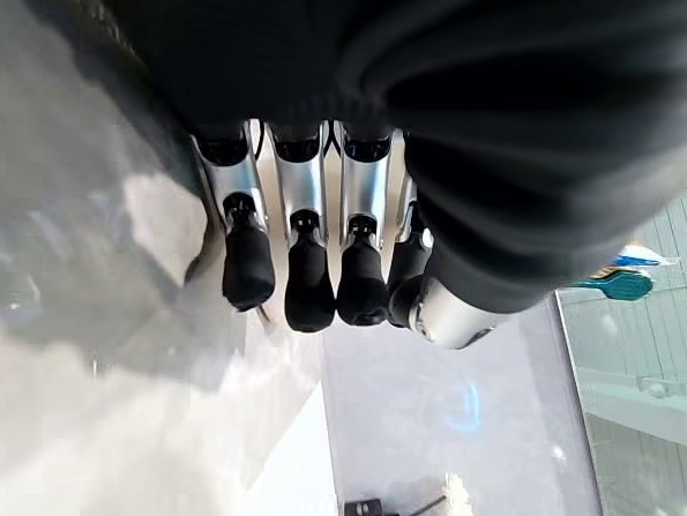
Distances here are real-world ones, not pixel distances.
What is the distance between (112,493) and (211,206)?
0.09m

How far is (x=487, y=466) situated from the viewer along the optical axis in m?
0.44

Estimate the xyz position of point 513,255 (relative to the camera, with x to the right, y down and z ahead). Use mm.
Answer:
(31, 0, 67)

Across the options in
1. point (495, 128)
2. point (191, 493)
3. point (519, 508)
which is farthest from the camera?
point (519, 508)

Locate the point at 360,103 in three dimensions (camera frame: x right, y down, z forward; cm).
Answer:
(0.3, -2.8, 6.6)

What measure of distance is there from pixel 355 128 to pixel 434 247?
44 millimetres

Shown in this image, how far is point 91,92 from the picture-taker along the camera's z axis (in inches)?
2.90

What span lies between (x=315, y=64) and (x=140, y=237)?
57mm

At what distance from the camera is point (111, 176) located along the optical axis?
3.06 inches

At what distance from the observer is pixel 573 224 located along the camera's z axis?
0.06 metres

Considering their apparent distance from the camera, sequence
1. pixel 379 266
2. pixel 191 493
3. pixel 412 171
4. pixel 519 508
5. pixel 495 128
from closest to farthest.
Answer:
pixel 495 128 → pixel 412 171 → pixel 191 493 → pixel 379 266 → pixel 519 508

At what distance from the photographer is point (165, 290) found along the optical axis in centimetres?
9.6

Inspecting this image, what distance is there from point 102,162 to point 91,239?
0.02 meters

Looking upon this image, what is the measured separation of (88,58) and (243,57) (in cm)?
3.5

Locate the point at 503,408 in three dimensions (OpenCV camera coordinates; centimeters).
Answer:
(20.6, 19.4, 45.8)

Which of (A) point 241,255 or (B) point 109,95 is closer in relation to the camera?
(B) point 109,95

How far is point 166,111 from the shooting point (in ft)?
0.34

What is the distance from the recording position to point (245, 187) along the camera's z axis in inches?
4.81

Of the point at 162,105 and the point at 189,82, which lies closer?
the point at 189,82

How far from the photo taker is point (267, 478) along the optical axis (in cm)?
17.8

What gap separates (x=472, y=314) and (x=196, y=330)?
0.08 metres

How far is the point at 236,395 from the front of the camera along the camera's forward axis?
0.470 feet

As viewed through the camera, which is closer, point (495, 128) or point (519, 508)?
point (495, 128)
